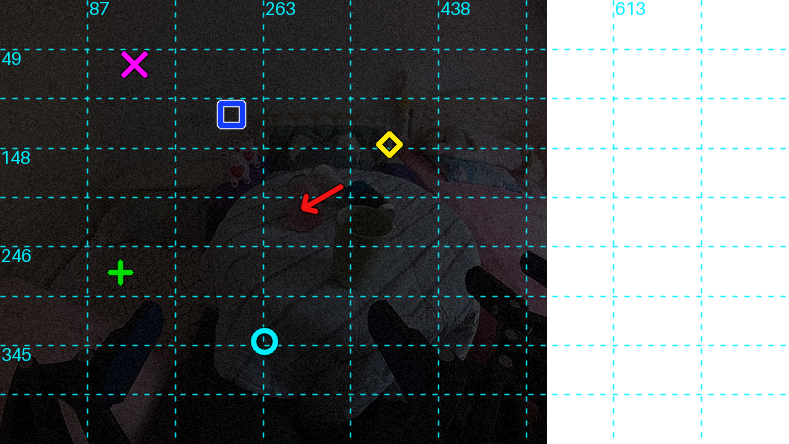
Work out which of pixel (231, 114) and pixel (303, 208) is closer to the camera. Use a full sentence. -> The nearer to the camera, of pixel (231, 114) and pixel (303, 208), is pixel (303, 208).
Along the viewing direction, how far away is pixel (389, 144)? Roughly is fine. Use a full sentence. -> Looking through the camera, pixel (389, 144) is about 1229 millimeters away.
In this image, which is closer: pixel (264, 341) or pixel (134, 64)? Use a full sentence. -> Of the two, pixel (264, 341) and pixel (134, 64), the one nearest the camera is pixel (264, 341).
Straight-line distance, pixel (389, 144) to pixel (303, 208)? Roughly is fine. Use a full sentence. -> In the real scene, pixel (389, 144) and pixel (303, 208) are separated by 1067 millimeters, point to point.
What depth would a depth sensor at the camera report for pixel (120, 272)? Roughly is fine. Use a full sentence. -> Looking through the camera, pixel (120, 272) is about 998 millimeters away.
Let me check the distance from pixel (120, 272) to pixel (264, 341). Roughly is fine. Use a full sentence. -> The actual distance between pixel (120, 272) and pixel (264, 341) is close to 967 millimeters.
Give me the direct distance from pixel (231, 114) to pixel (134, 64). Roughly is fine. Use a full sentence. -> Measured point to point, pixel (231, 114) and pixel (134, 64) are 866 millimeters apart.
